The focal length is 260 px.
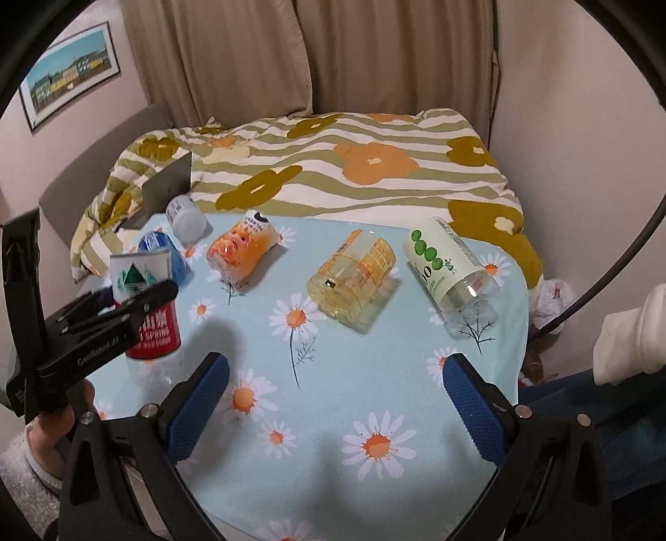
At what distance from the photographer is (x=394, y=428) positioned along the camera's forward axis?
0.638ft

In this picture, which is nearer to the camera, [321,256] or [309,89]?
[321,256]

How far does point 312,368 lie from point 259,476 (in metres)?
0.122

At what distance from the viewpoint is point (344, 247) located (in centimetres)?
25.3

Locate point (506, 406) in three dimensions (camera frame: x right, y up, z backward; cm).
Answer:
(6.1, -4.4, -6.7)

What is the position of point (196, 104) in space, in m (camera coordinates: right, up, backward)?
(-0.947, 1.234, -1.248)

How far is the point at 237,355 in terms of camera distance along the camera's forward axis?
0.255m

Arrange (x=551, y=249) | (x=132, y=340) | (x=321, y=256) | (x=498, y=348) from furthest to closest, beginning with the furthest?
(x=551, y=249) → (x=321, y=256) → (x=498, y=348) → (x=132, y=340)

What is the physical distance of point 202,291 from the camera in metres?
0.314

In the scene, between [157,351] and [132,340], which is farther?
[157,351]

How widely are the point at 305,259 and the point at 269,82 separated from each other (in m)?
1.383

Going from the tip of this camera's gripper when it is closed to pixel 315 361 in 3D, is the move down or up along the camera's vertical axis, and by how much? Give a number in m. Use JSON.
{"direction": "down", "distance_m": 0.040}

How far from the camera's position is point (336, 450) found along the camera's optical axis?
0.188m

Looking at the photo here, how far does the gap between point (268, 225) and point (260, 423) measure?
8.86 inches

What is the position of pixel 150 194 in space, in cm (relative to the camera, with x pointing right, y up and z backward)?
(-64.2, 31.2, -68.1)

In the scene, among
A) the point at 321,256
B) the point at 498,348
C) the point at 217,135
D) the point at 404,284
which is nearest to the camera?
the point at 498,348

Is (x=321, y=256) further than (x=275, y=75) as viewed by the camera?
No

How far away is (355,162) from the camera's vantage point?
79.1cm

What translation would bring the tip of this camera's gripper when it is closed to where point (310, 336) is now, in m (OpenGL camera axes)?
(-0.025, -0.019, -0.131)

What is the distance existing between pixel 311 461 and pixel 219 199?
0.845 metres

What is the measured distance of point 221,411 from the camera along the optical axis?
8.56 inches

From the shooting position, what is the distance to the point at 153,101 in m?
1.135

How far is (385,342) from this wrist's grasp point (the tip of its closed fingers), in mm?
129

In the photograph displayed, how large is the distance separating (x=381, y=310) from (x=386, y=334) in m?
0.029

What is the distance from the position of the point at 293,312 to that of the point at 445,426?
0.647 feet

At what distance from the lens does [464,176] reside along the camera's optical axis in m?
0.676

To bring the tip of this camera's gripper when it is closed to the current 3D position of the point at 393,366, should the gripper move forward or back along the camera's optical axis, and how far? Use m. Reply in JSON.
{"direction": "forward", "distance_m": 0.100}
